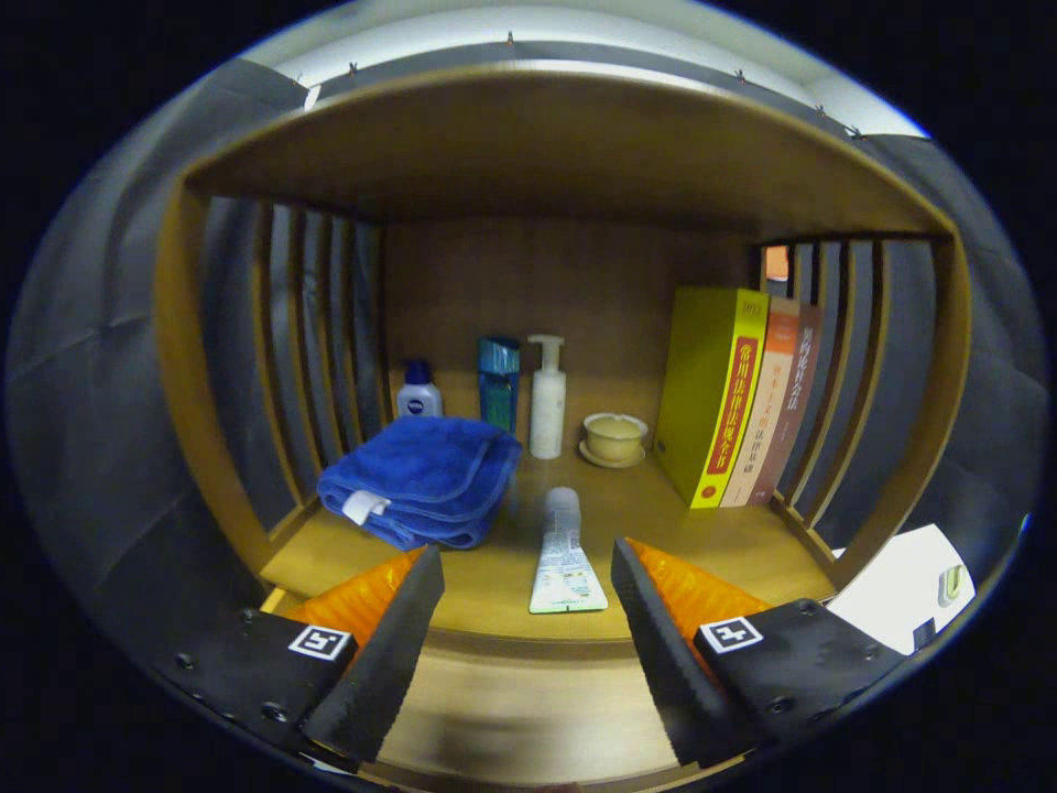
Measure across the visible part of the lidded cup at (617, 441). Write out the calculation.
Physical size ~ 8.7 cm
Edges: (580, 437), (643, 444)
Apparent size = sqrt((643 - 580)**2 + (444 - 437)**2) = 63 px
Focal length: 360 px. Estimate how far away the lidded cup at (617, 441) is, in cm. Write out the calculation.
Depth = focal length * physical size / apparent size = 360 * 8.7 / 63 = 49.7 cm
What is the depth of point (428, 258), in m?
0.470
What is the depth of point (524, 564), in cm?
30.2
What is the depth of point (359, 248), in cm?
40.9
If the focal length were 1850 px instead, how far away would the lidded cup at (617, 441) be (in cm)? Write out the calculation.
Depth = focal length * physical size / apparent size = 1850 * 8.7 / 63 = 255.5 cm
